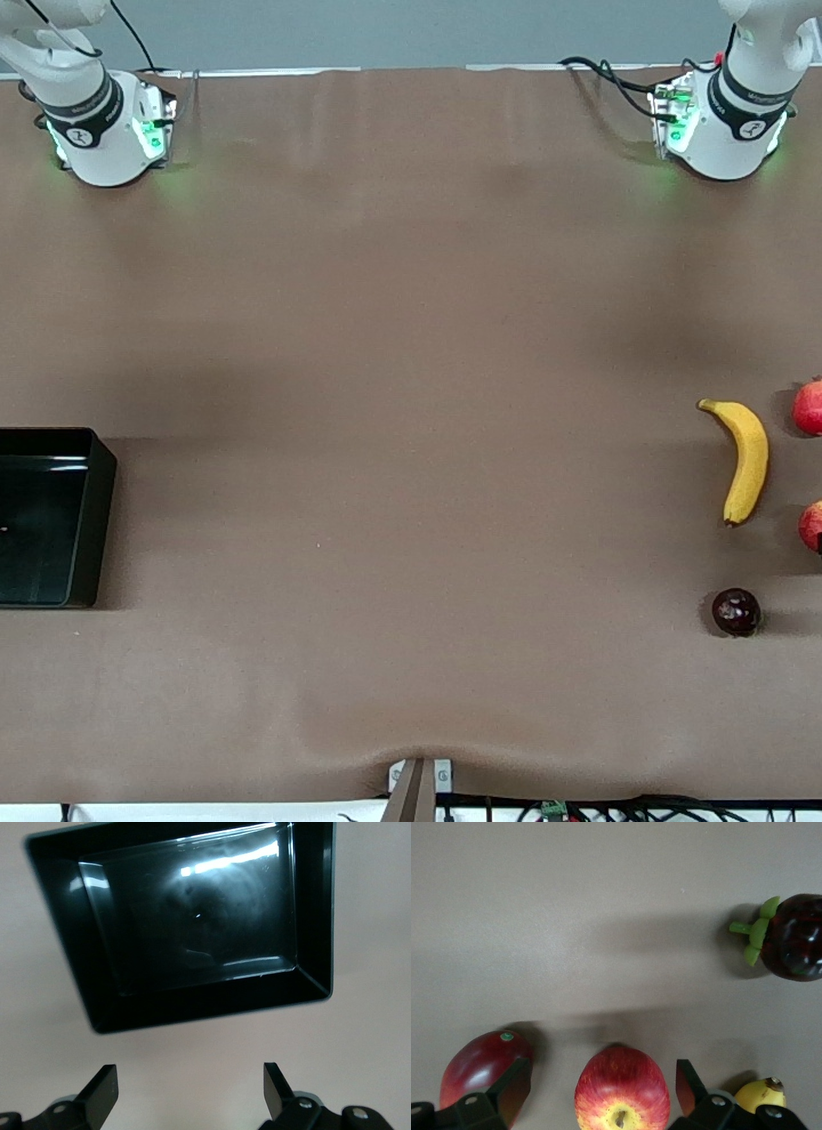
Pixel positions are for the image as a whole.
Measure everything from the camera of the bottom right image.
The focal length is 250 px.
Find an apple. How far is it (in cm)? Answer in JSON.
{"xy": [621, 1087], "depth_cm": 16.9}
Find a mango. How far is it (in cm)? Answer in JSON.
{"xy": [478, 1069], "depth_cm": 18.4}
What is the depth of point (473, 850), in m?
0.21
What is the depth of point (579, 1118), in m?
0.18
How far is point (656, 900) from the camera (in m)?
0.21
